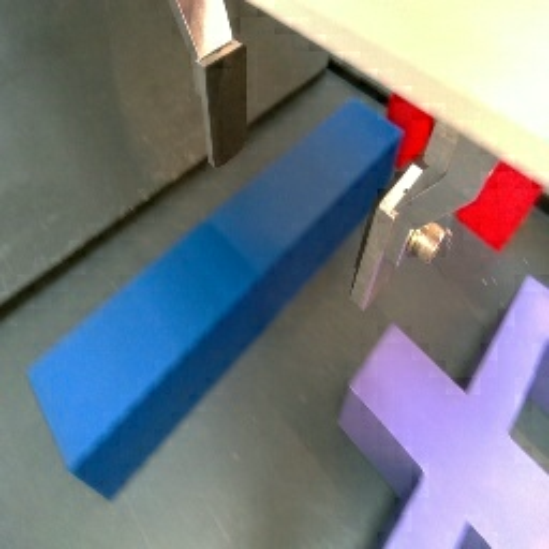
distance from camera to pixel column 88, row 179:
186mm
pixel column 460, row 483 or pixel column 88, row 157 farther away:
Pixel column 88, row 157
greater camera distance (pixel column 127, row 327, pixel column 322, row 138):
Pixel column 322, row 138
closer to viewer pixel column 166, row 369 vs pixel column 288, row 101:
Pixel column 166, row 369
